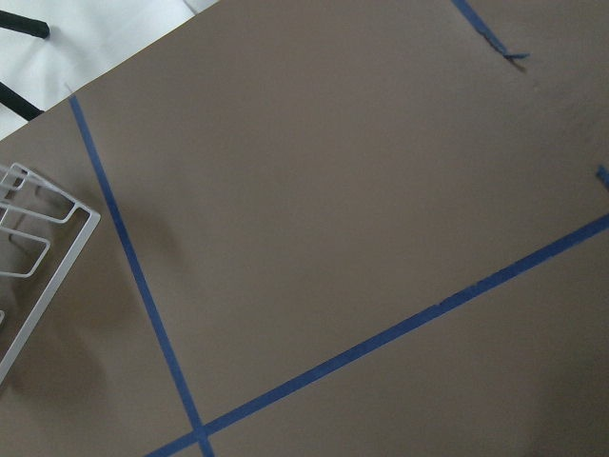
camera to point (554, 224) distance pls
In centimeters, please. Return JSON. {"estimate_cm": 35.4}
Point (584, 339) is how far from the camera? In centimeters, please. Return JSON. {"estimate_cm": 33.2}
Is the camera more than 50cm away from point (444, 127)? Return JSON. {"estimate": false}
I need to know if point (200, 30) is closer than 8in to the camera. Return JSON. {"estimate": false}
